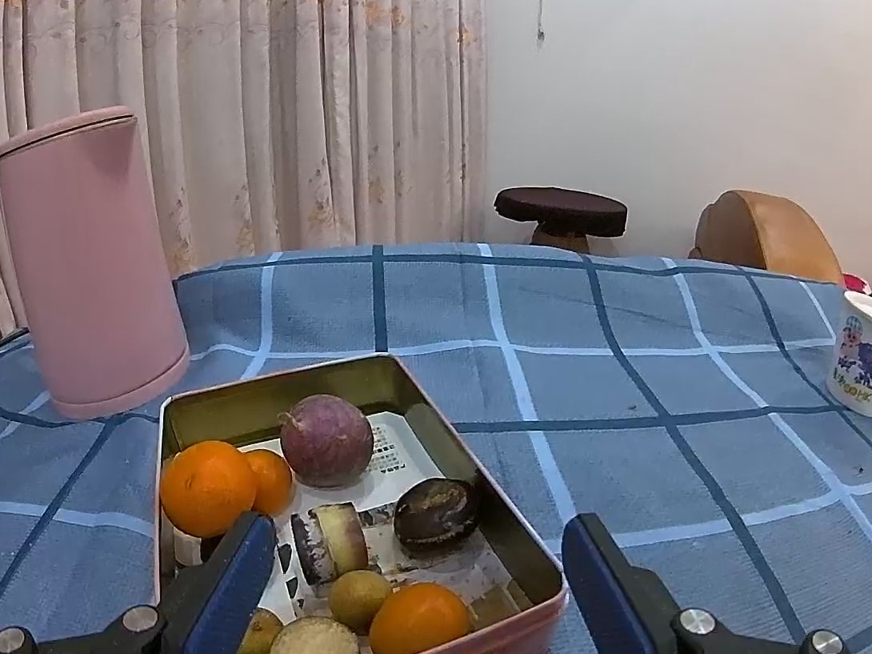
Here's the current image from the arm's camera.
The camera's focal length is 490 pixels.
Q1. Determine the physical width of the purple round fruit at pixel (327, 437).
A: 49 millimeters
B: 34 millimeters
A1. A

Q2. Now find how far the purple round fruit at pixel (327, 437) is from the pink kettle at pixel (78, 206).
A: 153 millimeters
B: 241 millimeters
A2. B

